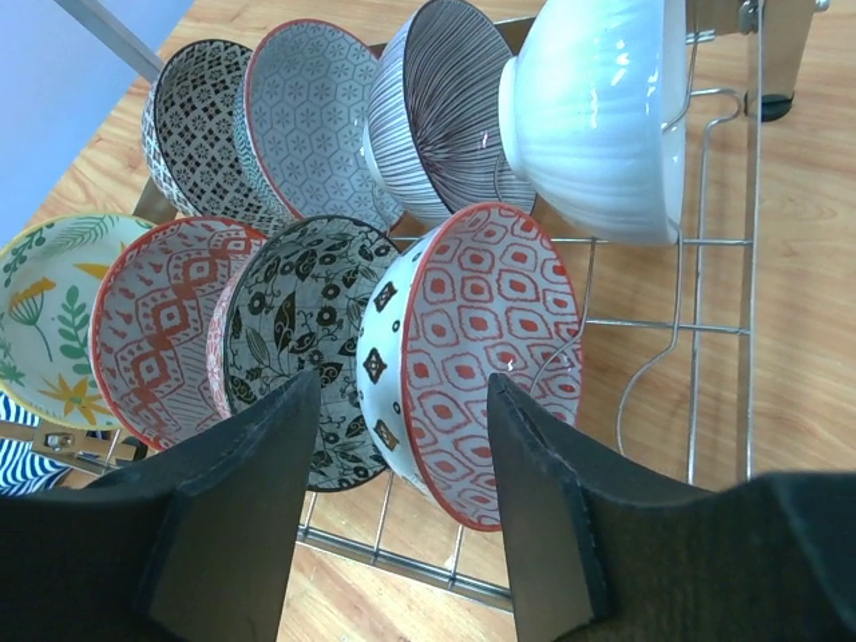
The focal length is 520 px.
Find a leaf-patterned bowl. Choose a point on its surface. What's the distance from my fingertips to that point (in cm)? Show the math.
Where the fingertips would meet: at (401, 386), depth: about 14.9 cm
Leaf-patterned bowl: at (58, 261), depth: about 29.9 cm
Ahead = object depth - fingertip depth = 29.9 - 14.9 = 15.0 cm
Right of the fingertips: about -20.6 cm
Down from the fingertips: about -5.2 cm
Straight-line distance = sqrt(ahead^2 + right^2 + down^2) = sqrt(15.0^2 + (-20.6)^2 + (-5.2)^2) = 26.0 cm
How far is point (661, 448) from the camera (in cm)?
24.5
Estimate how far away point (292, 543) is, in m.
0.119
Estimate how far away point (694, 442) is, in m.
0.241
